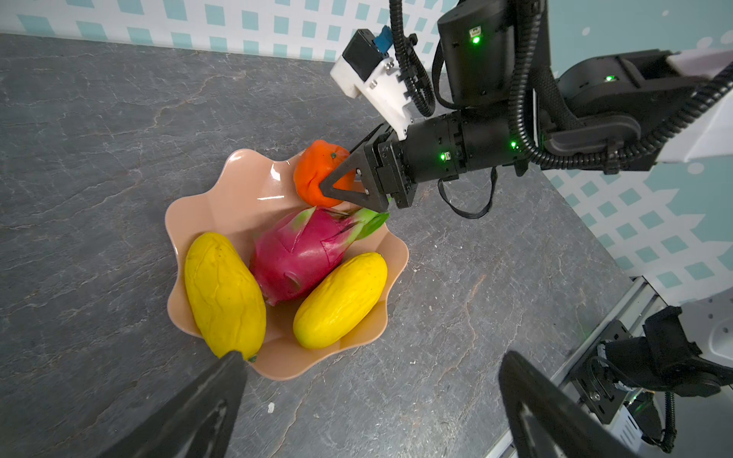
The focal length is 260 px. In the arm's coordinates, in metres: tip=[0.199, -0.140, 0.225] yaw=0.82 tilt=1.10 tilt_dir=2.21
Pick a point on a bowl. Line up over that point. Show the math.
Bowl: pixel (253, 196)
Going straight down, the gripper lands at: (297, 396)
Error right in the image ≈ -0.087 m
Error up in the image ≈ 0.196 m
Image right, in the arm's axes = (cos(yaw), sin(yaw)) = (cos(0.82), sin(0.82)) = (0.682, 0.731)
Image up, in the arm's axes = (-sin(yaw), cos(yaw)) = (-0.731, 0.682)
Move = error right × image right + error up × image up = -0.087 × (0.682, 0.731) + 0.196 × (-0.731, 0.682) = (-0.203, 0.070) m
New position = tip + move = (0.199, -0.140) + (-0.203, 0.070) = (-0.004, -0.070) m
Length of the move = √((-0.203)² + 0.070²) = 0.215 m
Already lined up (within 0.02 m)? 0.215 ≥ 0.02, so no
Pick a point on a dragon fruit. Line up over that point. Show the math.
Dragon fruit: pixel (301, 249)
Going straight down, the gripper lands at: (297, 396)
Error right in the image ≈ -0.022 m
Error up in the image ≈ 0.109 m
Image right, in the arm's axes = (cos(yaw), sin(yaw)) = (cos(0.82), sin(0.82)) = (0.682, 0.731)
Image up, in the arm's axes = (-sin(yaw), cos(yaw)) = (-0.731, 0.682)
Move = error right × image right + error up × image up = -0.022 × (0.682, 0.731) + 0.109 × (-0.731, 0.682) = (-0.095, 0.058) m
New position = tip + move = (0.199, -0.140) + (-0.095, 0.058) = (0.104, -0.082) m
Length of the move = √((-0.095)² + 0.058²) = 0.111 m
Already lined up (within 0.02 m)? 0.111 ≥ 0.02, so no
